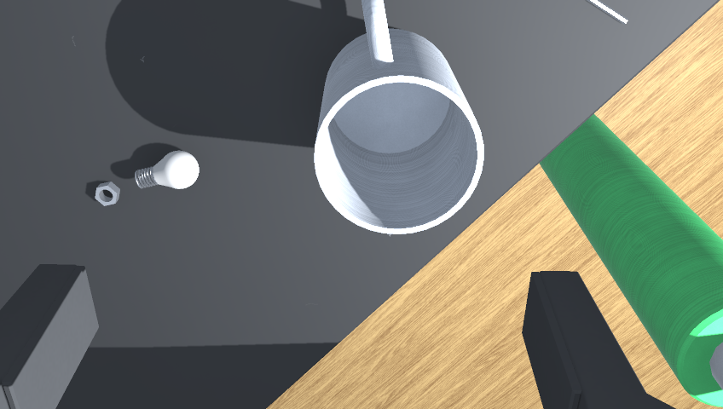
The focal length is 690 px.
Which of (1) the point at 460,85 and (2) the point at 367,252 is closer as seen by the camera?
(1) the point at 460,85

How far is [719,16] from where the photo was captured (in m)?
1.01

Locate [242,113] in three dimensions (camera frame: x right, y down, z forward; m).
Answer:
(-0.072, -0.055, 0.417)

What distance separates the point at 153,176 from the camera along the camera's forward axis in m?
0.41

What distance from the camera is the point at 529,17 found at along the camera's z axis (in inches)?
15.48

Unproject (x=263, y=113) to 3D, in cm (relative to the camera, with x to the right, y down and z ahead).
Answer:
(-6.0, -5.5, 41.7)

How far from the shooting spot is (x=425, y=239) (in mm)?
454

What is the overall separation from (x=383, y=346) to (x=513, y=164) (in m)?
0.88

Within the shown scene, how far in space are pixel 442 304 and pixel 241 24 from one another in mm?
902

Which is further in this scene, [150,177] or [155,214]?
[155,214]

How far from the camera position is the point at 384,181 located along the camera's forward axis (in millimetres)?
382

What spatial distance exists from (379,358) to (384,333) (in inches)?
2.20

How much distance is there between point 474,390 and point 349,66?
3.515 feet

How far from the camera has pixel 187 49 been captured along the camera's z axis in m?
0.40

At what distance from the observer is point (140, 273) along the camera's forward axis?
0.46 metres

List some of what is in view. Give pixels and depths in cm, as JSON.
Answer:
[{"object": "mug", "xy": [396, 132], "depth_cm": 41.8}, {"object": "bulb", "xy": [170, 171], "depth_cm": 40.8}, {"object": "nut", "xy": [105, 198], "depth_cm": 43.6}]

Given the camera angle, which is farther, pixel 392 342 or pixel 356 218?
pixel 392 342

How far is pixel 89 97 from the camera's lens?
1.352 feet
